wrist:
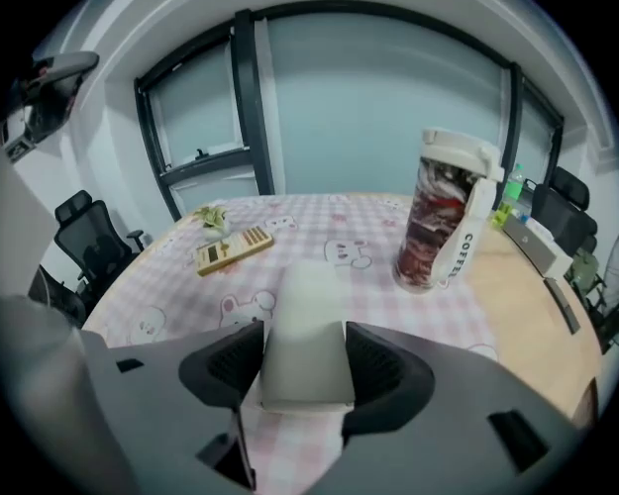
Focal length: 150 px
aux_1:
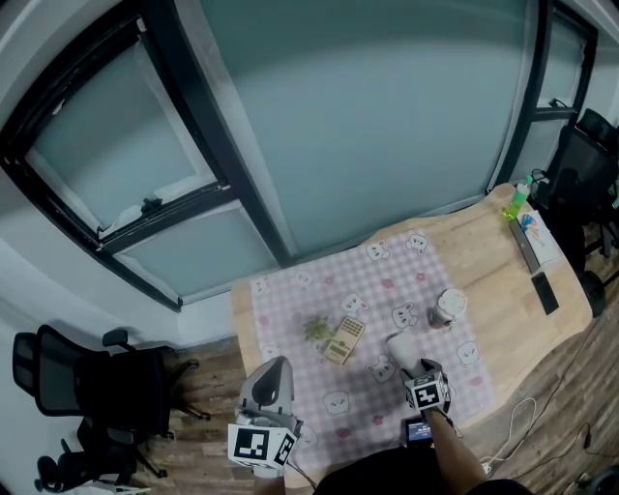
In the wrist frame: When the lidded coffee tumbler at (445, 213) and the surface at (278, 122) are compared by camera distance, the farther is the surface at (278, 122).
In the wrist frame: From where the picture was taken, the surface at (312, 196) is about 48.6 cm away.
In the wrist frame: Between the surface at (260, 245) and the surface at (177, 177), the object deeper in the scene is the surface at (177, 177).
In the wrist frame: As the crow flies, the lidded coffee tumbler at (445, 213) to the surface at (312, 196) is 42.4 cm.
